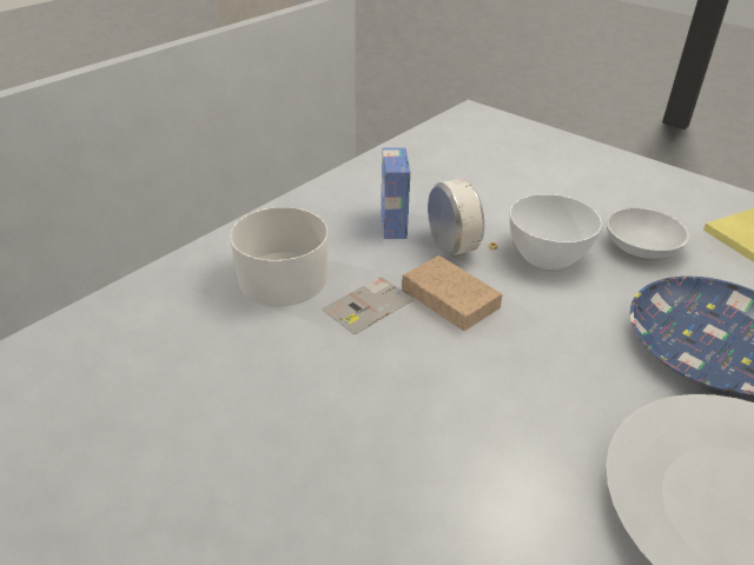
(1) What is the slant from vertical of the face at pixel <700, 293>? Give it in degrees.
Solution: 58
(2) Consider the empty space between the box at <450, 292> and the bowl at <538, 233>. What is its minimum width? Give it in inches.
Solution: 2.8
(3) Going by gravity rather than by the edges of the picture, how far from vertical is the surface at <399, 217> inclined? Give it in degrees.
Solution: 0
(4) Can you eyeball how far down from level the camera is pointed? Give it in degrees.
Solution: 38
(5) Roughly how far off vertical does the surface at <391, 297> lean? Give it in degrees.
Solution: 90
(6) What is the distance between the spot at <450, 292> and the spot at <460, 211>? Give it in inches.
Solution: 3.7
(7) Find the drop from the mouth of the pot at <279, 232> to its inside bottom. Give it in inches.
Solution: 2.3
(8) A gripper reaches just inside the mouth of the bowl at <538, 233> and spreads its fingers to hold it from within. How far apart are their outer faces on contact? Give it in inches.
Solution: 3.9
